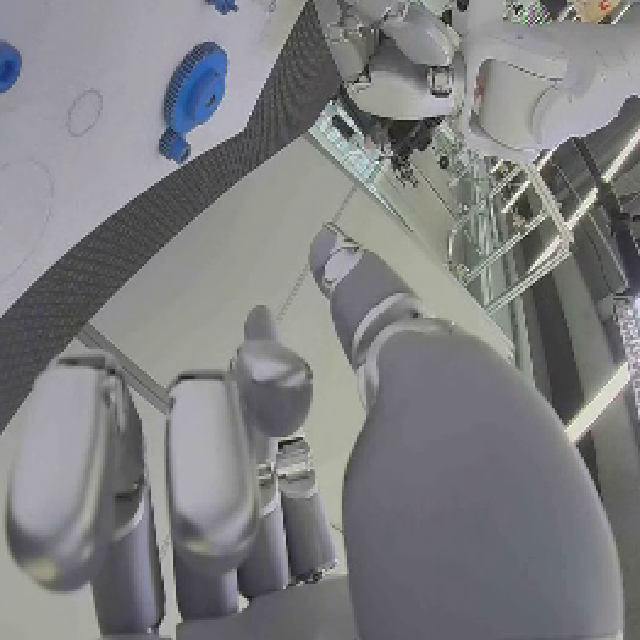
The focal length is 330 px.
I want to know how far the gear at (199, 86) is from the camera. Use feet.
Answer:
I'd say 0.7ft.
